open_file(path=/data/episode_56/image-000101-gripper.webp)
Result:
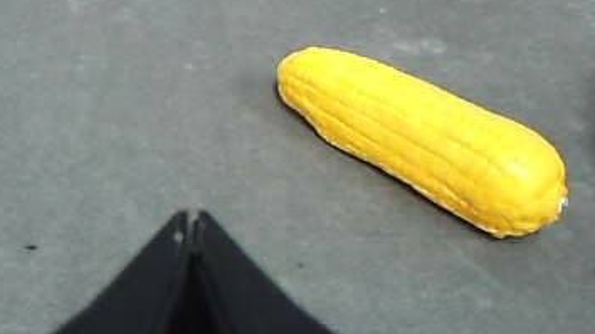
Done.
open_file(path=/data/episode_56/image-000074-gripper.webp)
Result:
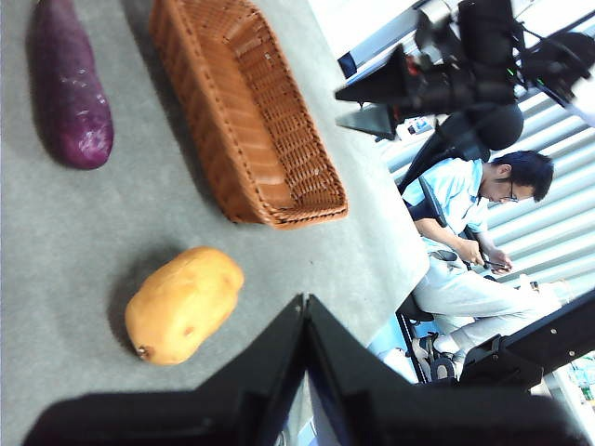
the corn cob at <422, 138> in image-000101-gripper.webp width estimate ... 43 mm
